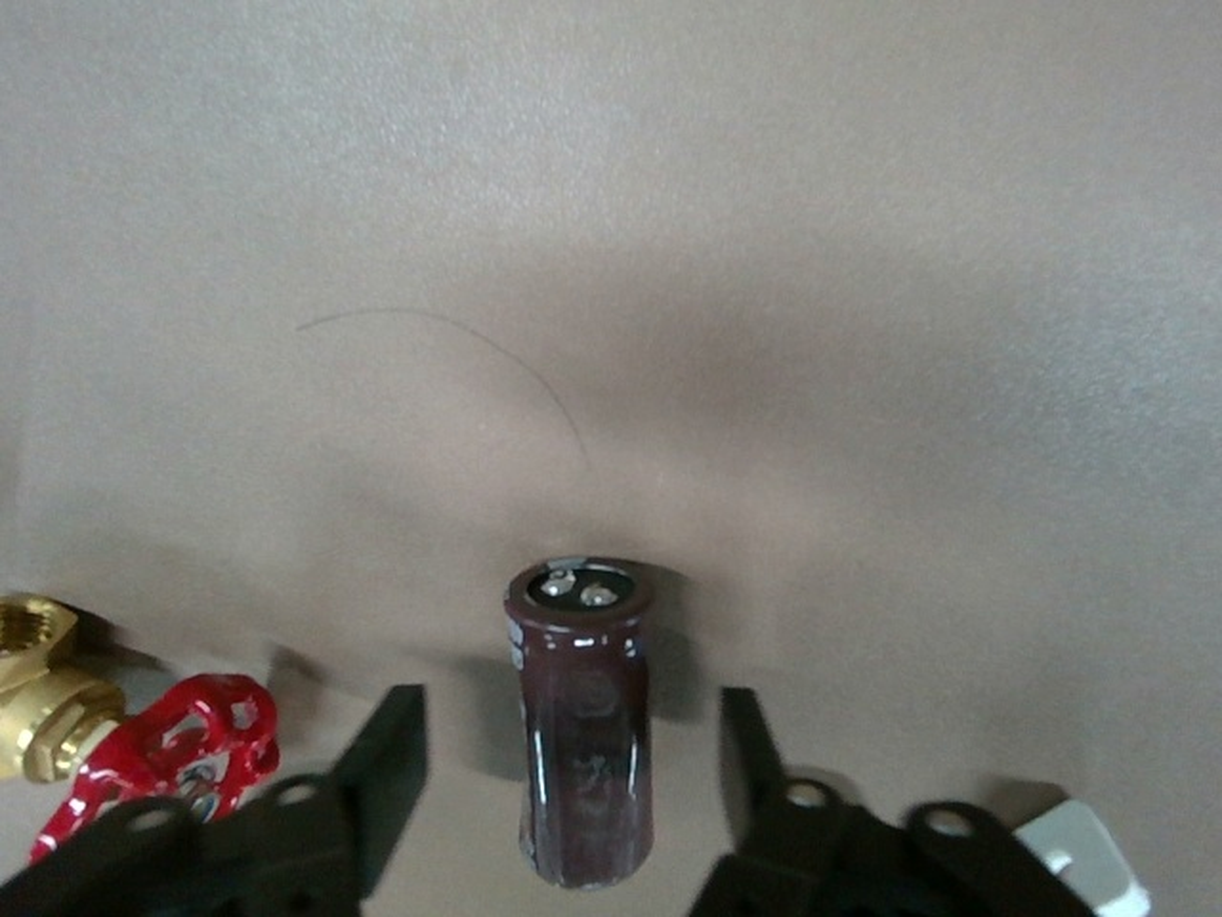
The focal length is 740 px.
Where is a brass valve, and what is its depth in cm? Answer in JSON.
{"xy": [48, 679], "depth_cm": 15.9}
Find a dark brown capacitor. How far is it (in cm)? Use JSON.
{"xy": [583, 747], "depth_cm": 13.9}
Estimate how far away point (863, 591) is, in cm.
15.6
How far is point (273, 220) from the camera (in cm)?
14.4
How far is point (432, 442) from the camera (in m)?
0.155
